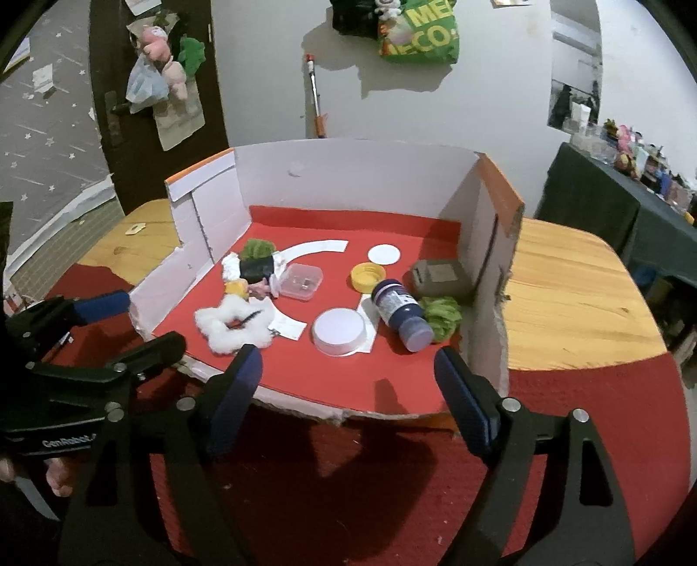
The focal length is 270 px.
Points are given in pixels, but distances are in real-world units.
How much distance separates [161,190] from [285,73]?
860mm

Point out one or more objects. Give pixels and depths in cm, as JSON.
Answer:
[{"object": "red cloth", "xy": [349, 479], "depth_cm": 12.3}, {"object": "worktop", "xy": [566, 296], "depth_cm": 21.9}]

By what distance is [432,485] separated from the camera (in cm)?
11.5

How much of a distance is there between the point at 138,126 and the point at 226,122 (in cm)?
65.2

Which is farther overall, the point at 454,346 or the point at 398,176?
the point at 398,176

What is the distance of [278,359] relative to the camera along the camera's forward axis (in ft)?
0.607

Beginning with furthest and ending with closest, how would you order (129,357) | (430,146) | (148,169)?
(148,169) > (430,146) > (129,357)

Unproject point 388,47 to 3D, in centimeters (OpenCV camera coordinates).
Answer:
(16.6, -91.2, 76.6)

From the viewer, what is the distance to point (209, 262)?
0.280m

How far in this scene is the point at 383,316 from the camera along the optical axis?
192 mm

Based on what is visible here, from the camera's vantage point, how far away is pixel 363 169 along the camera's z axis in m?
0.263

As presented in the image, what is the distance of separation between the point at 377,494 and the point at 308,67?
1487mm

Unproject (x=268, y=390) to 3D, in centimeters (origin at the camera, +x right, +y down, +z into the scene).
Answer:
(-5.1, 7.4, 15.9)

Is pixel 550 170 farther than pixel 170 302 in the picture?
Yes

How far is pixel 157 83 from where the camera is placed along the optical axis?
0.711 m

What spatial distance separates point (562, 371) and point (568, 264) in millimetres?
176

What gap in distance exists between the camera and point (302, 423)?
0.152 meters

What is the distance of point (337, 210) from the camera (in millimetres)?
298
